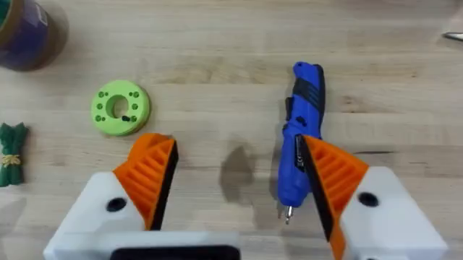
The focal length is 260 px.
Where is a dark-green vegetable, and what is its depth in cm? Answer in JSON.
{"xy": [13, 151], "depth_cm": 41.8}
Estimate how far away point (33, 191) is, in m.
0.421
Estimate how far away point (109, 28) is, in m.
0.454
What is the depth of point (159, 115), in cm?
42.2
